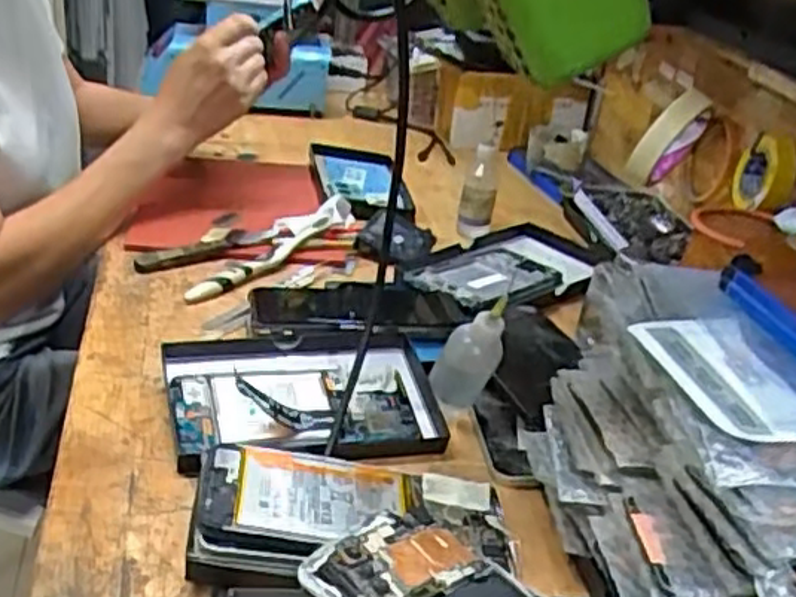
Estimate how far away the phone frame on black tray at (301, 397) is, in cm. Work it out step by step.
Edges: (169, 410), (430, 388)
Real size ≈ 17.7 cm
Apparent size = √((430 - 169)² + (410 - 388)²) = 262 px
Focal length ≈ 880 px
Distance = focal length × real size / apparent size = 880 × 17.7 / 262 = 59.5 cm
